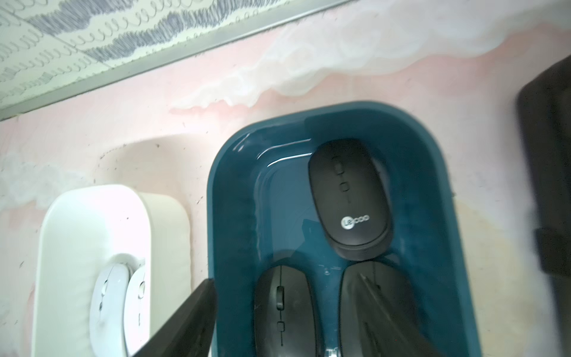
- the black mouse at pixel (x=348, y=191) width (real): 2.2 inches
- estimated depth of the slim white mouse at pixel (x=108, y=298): 9.3 inches
